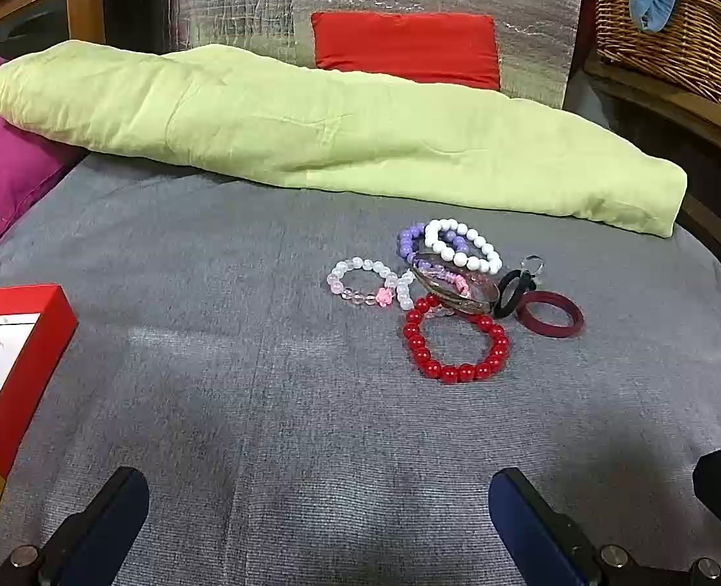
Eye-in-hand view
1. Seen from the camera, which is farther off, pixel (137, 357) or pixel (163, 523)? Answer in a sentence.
The farther one is pixel (137, 357).
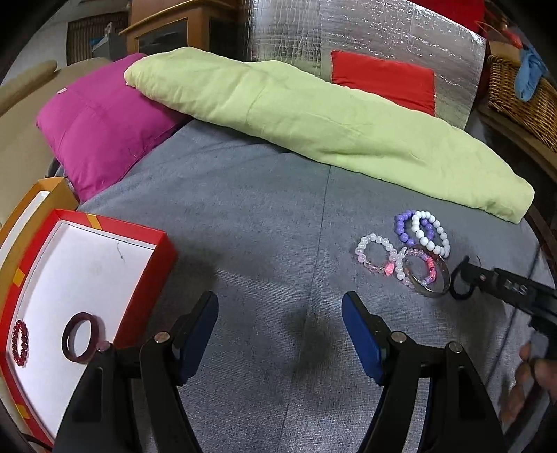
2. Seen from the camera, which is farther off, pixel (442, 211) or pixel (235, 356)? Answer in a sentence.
The farther one is pixel (442, 211).
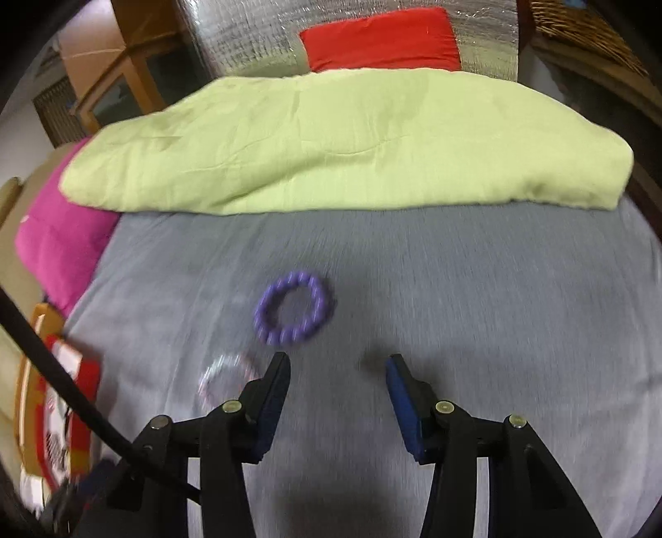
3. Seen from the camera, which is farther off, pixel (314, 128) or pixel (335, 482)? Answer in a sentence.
The farther one is pixel (314, 128).
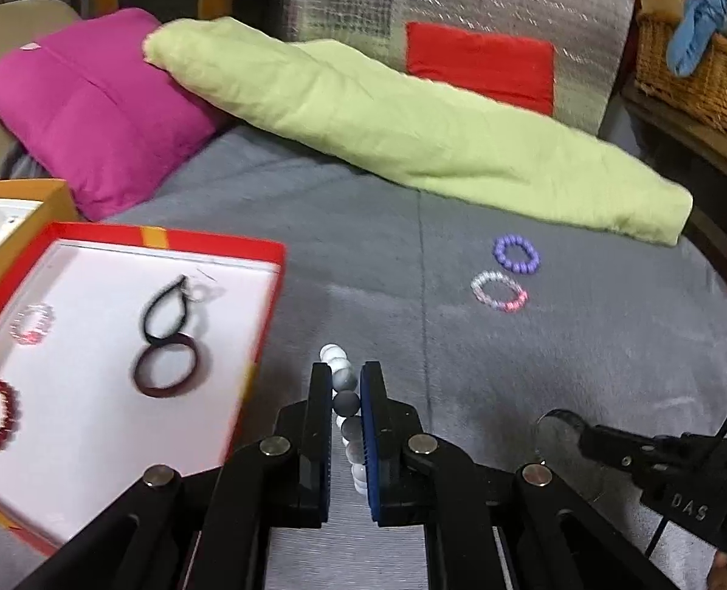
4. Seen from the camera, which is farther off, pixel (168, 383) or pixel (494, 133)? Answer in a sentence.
The farther one is pixel (494, 133).
